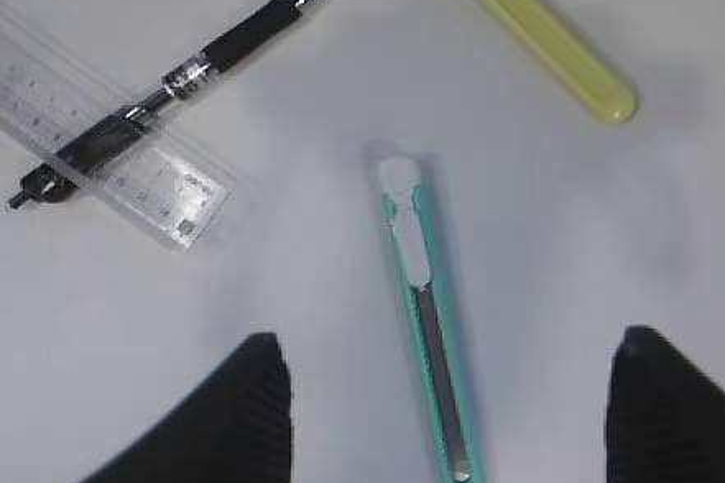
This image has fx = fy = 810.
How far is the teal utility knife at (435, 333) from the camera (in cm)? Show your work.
Actual size ≈ 1.7 cm
Edge pixels: (411, 338), (456, 329)
Size in pixels = √((456 - 411)² + (338 - 329)²) = 46 px
Depth = focal length × actual size / size in pixels = 810 × 1.7 / 46 = 29.9 cm
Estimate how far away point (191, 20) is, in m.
0.317
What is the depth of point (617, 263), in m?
0.294
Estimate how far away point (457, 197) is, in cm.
30.2
